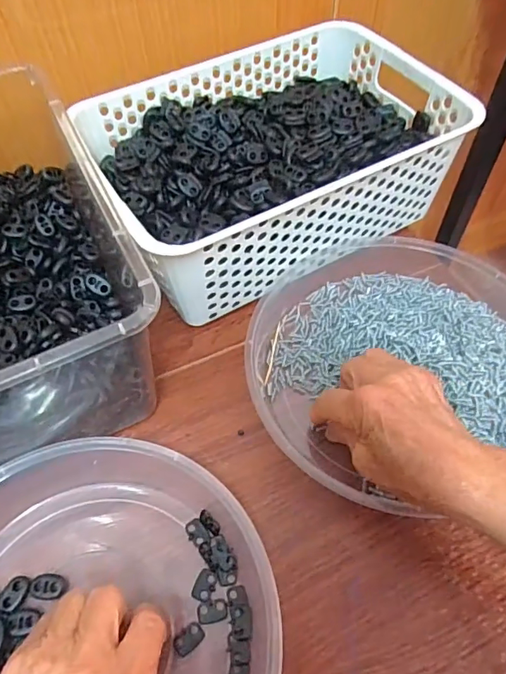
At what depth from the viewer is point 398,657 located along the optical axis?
0.973ft

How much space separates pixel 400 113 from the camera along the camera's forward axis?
483 mm

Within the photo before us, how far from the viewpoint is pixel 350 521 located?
337 millimetres

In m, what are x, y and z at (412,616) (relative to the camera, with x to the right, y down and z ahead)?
(0.099, 0.174, 0.308)

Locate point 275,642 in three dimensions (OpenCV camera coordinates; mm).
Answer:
(12, 165, 267)

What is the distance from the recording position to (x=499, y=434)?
351mm

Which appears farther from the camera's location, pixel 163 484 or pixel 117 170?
pixel 117 170

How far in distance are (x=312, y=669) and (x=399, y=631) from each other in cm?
5.8

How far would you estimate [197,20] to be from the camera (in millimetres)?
490

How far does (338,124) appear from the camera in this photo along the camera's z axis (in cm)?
44.6

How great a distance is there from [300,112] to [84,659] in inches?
17.04

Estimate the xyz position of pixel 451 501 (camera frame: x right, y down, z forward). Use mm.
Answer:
(108, 90, 269)

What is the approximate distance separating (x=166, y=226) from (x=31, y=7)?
0.765 ft

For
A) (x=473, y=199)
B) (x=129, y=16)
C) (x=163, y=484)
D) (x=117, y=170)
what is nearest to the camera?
(x=163, y=484)

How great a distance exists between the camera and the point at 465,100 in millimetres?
409

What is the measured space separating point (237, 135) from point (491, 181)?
76.8cm

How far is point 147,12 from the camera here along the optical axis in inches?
18.49

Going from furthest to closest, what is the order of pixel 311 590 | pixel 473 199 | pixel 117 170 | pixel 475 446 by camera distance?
1. pixel 473 199
2. pixel 117 170
3. pixel 311 590
4. pixel 475 446

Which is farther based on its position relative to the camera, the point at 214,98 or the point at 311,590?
the point at 214,98

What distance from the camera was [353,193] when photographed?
38.9 cm

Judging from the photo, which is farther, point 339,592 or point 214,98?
point 214,98

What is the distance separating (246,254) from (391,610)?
259 millimetres

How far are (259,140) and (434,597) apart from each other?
379 mm
